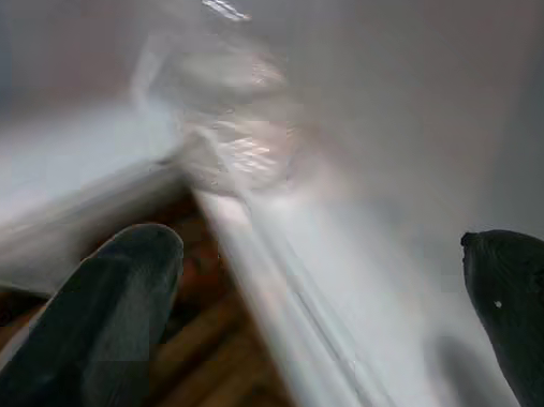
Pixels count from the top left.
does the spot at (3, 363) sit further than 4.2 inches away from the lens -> no
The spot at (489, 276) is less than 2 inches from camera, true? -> no
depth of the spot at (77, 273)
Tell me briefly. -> Its depth is about 2.9 inches.
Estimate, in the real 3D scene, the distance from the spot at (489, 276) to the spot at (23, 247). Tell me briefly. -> About 10.8 inches apart.
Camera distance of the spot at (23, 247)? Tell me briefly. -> 10.7 inches, roughly.
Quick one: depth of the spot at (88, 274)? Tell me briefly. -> That's 2.8 inches.
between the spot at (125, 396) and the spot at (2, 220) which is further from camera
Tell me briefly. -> My answer is the spot at (2, 220).
